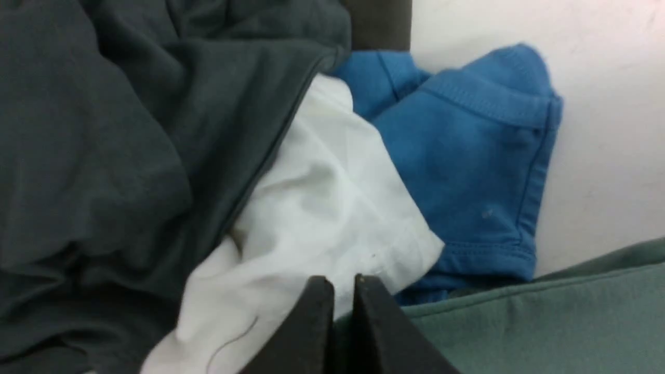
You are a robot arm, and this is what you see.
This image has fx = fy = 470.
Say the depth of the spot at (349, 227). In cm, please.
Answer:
13.8 centimetres.
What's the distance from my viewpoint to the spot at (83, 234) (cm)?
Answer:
12.3 centimetres.
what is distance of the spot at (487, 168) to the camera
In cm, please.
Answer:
18.9 centimetres.
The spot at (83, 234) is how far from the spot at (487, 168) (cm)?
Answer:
14.4 centimetres.
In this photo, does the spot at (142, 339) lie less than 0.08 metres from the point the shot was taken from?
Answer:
No.
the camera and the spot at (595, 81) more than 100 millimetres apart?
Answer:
Yes.
